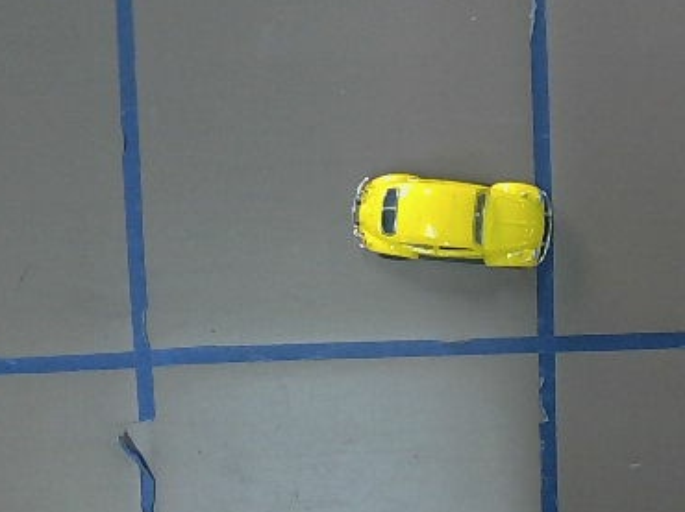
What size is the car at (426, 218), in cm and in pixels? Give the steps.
Actual span ≈ 11.1 cm
Endpoints: (354, 214), (550, 227)
Span in the image = √((550 - 354)² + (227 - 214)²) = 196 px
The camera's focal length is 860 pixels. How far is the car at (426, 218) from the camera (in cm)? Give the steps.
Distance from the camera = focal length · actual span / span in the image = 860 · 11.1 / 196 = 48.7 cm
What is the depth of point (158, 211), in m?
0.504
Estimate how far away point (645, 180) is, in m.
0.499
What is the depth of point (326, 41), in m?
0.496
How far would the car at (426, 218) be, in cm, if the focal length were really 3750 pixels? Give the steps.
Distance from the camera = focal length · actual span / span in the image = 3750 · 11.1 / 196 = 212.4 cm
